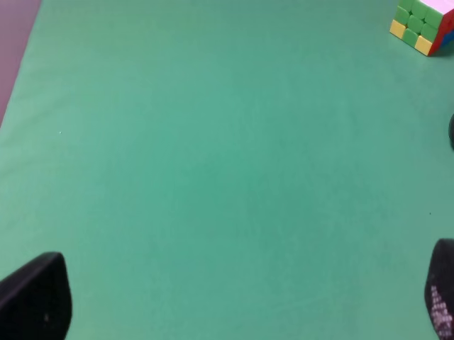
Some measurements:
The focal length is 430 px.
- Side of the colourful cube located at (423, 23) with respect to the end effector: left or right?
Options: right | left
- right
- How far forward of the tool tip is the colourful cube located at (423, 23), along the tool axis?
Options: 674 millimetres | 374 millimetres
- 374 millimetres
